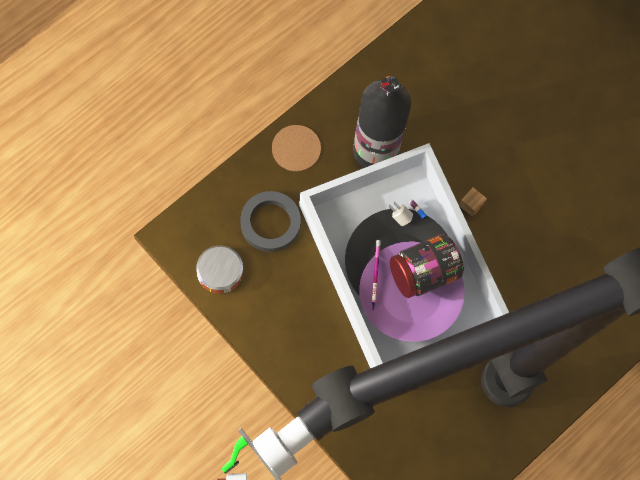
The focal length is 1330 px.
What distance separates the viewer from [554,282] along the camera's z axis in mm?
2493

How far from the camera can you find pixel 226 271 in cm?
243.9

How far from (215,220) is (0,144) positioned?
92.3 cm

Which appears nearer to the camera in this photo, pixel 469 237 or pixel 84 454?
pixel 469 237

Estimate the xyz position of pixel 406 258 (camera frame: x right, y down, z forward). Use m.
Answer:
(0.153, 0.033, 2.364)

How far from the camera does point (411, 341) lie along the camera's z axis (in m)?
2.397

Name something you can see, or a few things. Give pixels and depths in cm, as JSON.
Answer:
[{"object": "pen", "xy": [375, 273], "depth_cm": 243.9}, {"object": "jar", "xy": [427, 266], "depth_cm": 235.6}]

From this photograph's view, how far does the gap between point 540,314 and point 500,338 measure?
0.069 m

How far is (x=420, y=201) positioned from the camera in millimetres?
2527

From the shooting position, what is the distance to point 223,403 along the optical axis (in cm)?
303.9

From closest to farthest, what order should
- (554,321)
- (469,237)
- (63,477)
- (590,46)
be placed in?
(554,321)
(469,237)
(590,46)
(63,477)

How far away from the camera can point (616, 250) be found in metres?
2.516

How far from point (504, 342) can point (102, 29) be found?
1.686 m

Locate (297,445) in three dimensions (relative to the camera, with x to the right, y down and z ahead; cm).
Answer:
(-3.5, 31.7, 205.9)

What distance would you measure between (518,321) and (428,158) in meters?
0.578

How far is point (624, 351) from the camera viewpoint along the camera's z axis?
2.459 meters

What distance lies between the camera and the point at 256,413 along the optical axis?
303.5 centimetres

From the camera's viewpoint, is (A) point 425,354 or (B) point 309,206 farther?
(B) point 309,206
